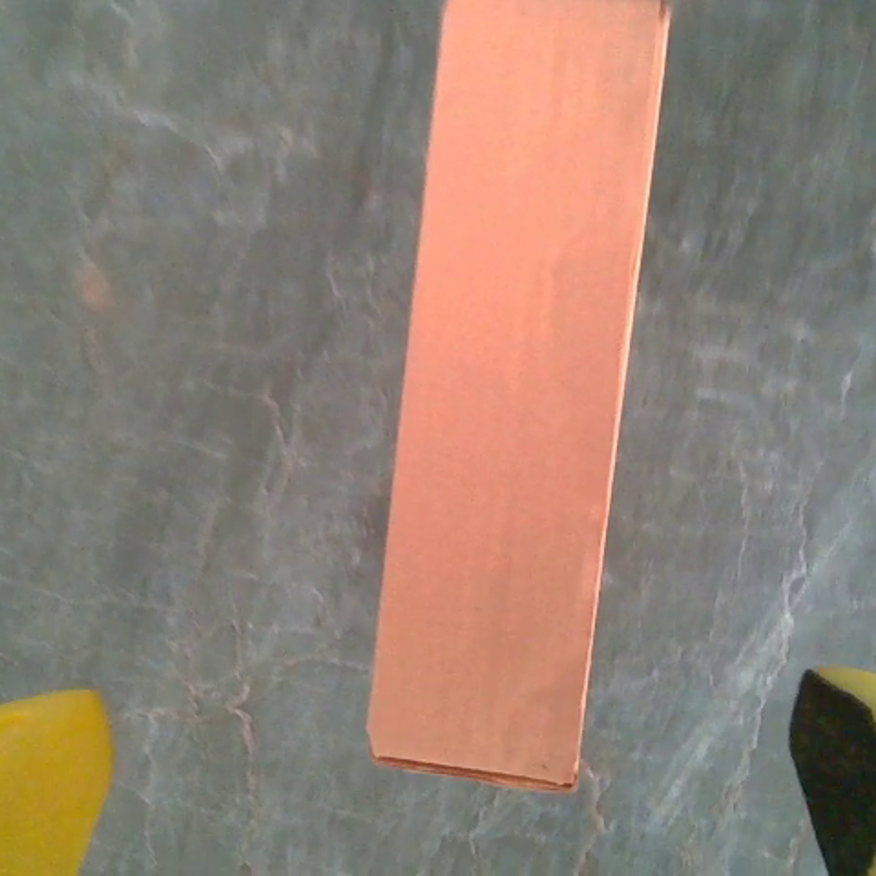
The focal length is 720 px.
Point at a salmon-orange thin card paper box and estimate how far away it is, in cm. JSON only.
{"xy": [550, 83], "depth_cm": 13.2}
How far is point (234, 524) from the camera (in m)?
0.24
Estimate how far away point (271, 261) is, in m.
0.24
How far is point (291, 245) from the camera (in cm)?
24.1
